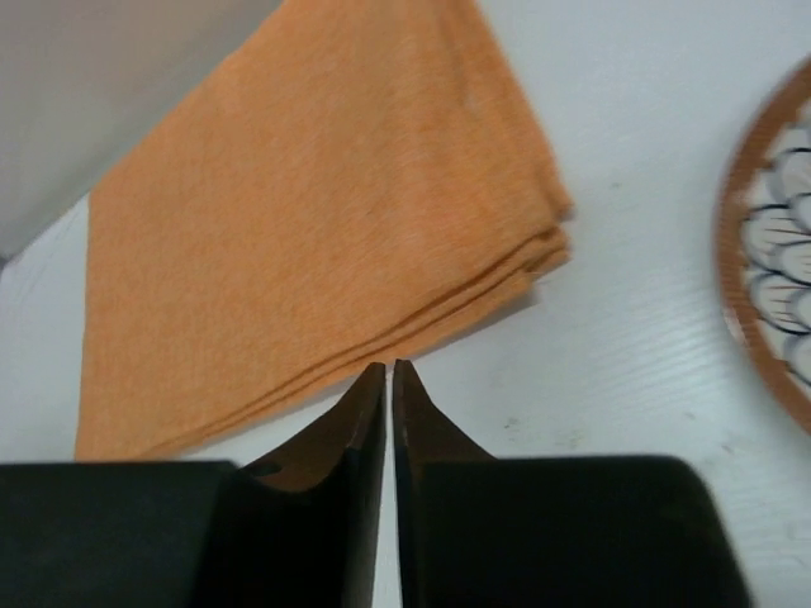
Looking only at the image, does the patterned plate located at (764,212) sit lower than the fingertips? No.
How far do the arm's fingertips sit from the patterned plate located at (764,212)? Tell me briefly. 16.4 cm in a straight line.
